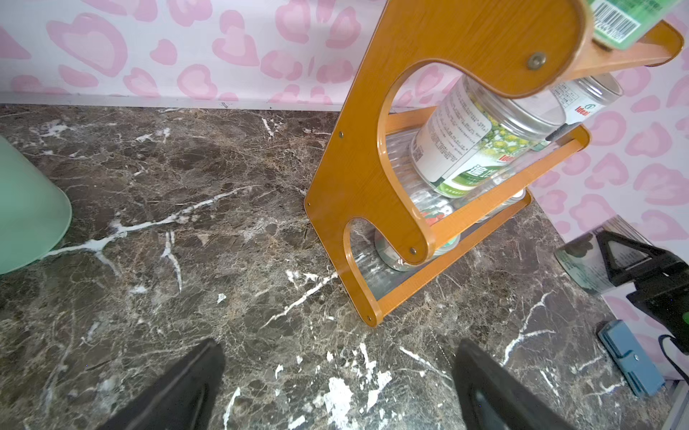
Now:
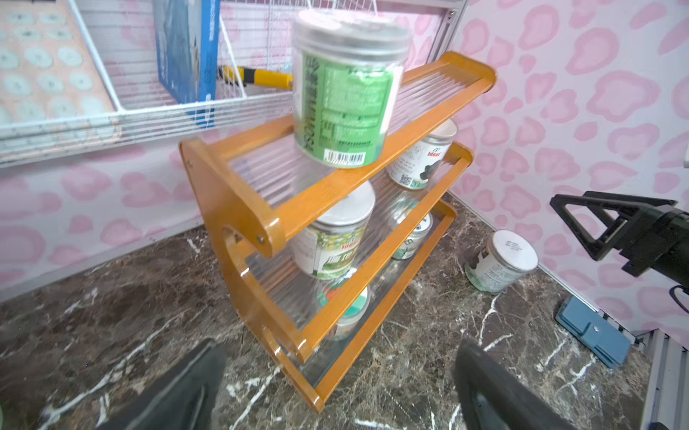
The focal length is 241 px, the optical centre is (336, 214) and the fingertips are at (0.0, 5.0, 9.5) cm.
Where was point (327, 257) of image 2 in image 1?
[474, 164]
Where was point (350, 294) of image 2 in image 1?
[463, 222]
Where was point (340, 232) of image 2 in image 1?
[523, 132]
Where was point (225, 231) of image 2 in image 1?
[401, 80]
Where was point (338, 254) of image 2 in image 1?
[488, 165]
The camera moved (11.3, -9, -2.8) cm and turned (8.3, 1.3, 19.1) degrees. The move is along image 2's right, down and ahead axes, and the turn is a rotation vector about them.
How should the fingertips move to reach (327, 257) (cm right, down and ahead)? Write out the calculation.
Same point in image 1: (474, 164)
Lens distortion: small
Without the rotation = (474, 164) rotated by (-8.3, -1.3, -19.1) degrees = (446, 160)
Disparity in x = 446 - 327 = 119 px
Pixels from centre = 446 - 336 = 110 px
Depth = (focal length * move right - pixels from centre * move ahead) / disparity = (241 * 11.3 - 110 * (-2.8)) / 119 = (2723.3 - (-308)) / 119 = 3031.3 / 119 = 25.5 cm
Right of the camera: about -1.0 cm
Down from the camera: about 4.3 cm
From the fingertips = (right, down, depth) - fingertips = (-1.0, 4.3, 25.5) - (0.0, 5.0, 9.5) = (-1.0, -0.7, 16.0) cm
Between the fingers? no
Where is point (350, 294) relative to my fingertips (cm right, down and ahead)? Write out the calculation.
Same point in image 1: (463, 222)
Lens distortion: small
Without the rotation = (463, 222) rotated by (-8.3, -1.3, -19.1) degrees = (458, 215)
Disparity in x = 458 - 350 = 108 px
Pixels from centre = 458 - 336 = 122 px
Depth = (focal length * move right - pixels from centre * move ahead) / disparity = (241 * 11.3 - 122 * (-2.8)) / 108 = (2723.3 - (-341.6)) / 108 = 3064.9 / 108 = 28.4 cm
Right of the camera: about 1.6 cm
Down from the camera: about 8.8 cm
From the fingertips = (right, down, depth) - fingertips = (1.6, 8.8, 28.4) - (0.0, 5.0, 9.5) = (1.6, 3.8, 18.9) cm
Between the fingers? no
